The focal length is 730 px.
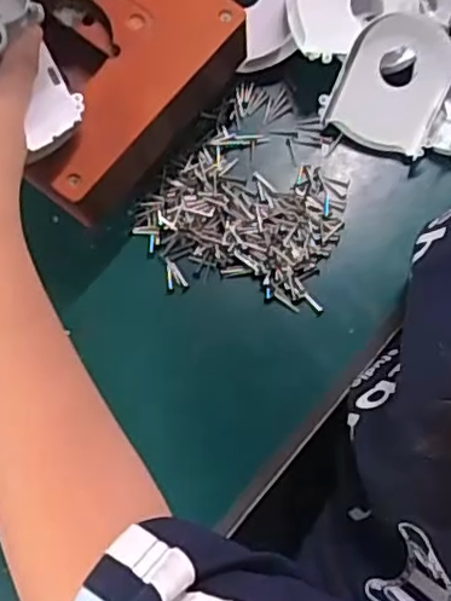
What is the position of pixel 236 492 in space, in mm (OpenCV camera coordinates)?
(7, 111, 421)

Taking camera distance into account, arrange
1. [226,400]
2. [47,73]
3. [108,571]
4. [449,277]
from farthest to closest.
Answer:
[226,400] > [47,73] > [449,277] > [108,571]

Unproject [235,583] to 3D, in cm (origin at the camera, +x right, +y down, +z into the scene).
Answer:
(0.4, 11.1, 28.5)

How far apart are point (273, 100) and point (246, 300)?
0.14 m

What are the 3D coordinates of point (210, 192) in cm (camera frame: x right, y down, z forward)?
(-0.9, -6.8, 46.5)

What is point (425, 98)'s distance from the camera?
0.45 m

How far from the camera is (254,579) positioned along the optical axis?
0.29 m

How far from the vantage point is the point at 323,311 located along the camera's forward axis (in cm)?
44.4

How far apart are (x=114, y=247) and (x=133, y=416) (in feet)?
0.36

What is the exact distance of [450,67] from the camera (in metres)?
0.45

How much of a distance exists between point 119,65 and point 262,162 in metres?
0.11

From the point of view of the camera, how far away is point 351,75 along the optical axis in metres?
0.44

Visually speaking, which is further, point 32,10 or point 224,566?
point 32,10

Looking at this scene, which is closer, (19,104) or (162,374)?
(19,104)

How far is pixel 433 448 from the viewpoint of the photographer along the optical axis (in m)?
0.26

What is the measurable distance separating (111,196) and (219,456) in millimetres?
174

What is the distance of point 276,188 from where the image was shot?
0.47 m

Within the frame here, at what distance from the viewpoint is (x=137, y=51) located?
420 mm

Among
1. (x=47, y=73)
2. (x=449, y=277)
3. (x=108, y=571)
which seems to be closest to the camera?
(x=108, y=571)

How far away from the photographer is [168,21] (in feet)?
1.39

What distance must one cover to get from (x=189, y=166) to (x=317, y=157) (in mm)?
83

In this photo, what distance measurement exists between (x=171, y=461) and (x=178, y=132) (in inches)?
8.01
